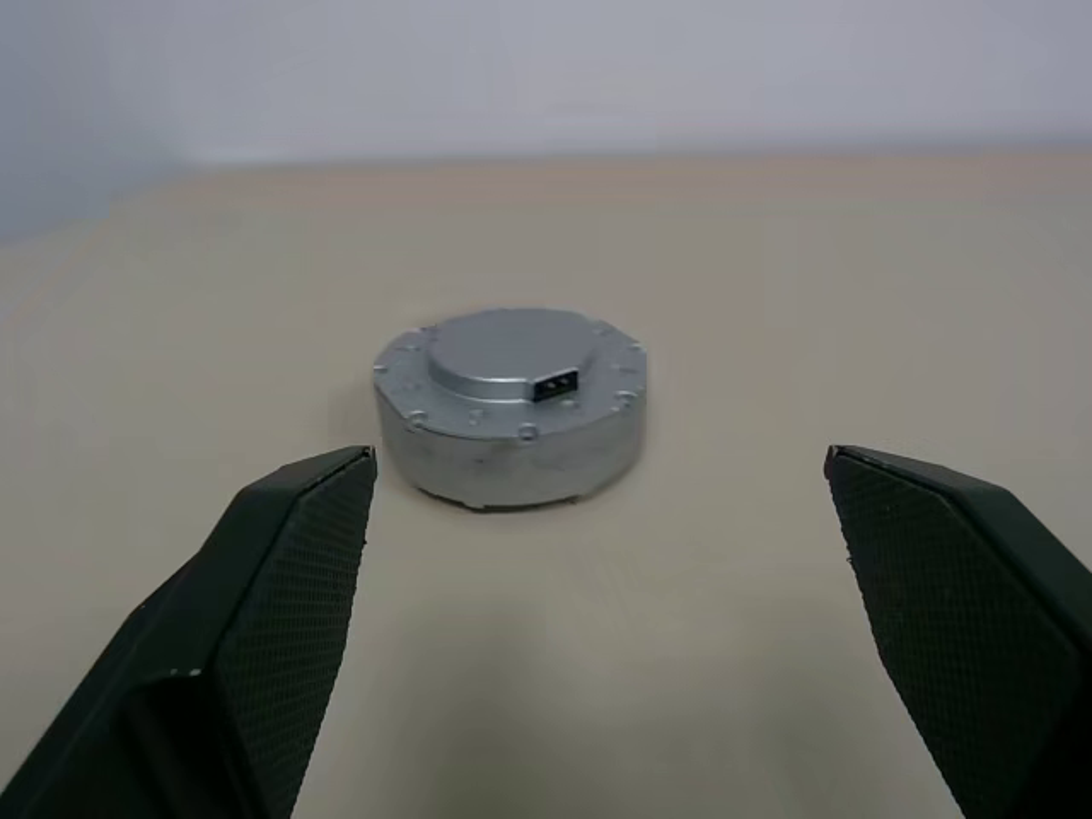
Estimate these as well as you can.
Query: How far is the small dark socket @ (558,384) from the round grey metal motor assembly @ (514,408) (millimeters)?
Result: 15 millimeters.
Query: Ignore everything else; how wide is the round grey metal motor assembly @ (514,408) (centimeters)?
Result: 7.9 centimeters.
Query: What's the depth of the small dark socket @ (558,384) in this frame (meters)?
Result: 0.194 meters.
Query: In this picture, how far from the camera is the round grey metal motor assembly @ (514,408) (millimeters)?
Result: 190 millimeters.
